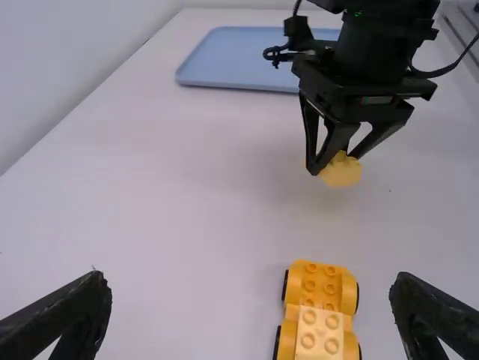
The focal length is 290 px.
distance from camera to the yellow block: 27.5 cm
left/right shift for the yellow block: right 9.0 cm
